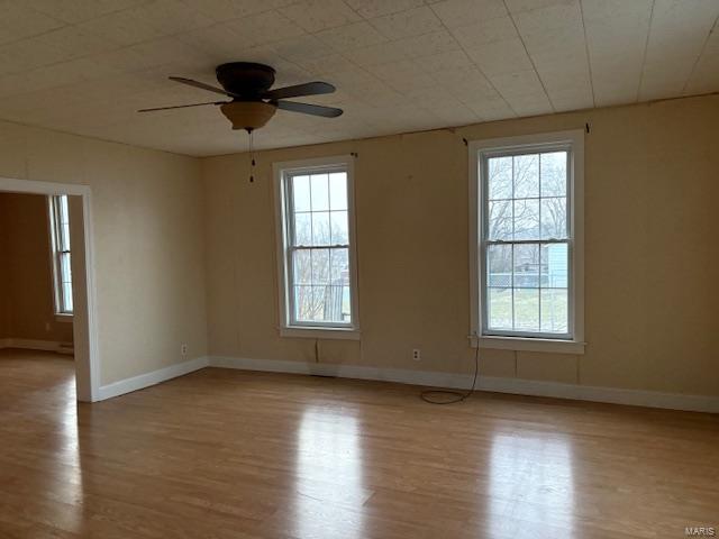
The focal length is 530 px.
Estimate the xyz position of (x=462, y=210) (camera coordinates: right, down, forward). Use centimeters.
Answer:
(97, -56, 501)

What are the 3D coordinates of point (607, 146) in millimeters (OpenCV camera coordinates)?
(2070, -1028, 4449)

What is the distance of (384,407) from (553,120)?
287 cm

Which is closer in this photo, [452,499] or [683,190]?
[452,499]

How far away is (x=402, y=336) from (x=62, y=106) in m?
3.54

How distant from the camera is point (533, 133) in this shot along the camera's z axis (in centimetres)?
467

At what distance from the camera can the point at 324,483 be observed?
124 inches

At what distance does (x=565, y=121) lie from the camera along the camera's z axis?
4562 mm

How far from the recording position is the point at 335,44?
285 centimetres

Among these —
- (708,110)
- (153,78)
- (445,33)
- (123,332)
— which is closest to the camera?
(445,33)

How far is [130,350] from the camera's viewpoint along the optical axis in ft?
17.8

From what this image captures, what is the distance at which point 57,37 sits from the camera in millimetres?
2658

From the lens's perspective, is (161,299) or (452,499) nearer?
(452,499)

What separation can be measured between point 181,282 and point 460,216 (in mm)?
3223

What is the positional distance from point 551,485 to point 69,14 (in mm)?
3443

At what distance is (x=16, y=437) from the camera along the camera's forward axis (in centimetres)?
407

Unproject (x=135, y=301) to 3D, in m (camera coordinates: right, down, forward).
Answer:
(-2.31, 0.33, 5.49)

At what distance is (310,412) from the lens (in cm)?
452

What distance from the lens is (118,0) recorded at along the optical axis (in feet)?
7.48

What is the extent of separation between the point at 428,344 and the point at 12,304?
21.3ft

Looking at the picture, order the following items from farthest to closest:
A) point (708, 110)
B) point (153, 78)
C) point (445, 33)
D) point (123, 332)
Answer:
point (123, 332) > point (708, 110) > point (153, 78) > point (445, 33)

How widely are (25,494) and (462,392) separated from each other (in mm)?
3477
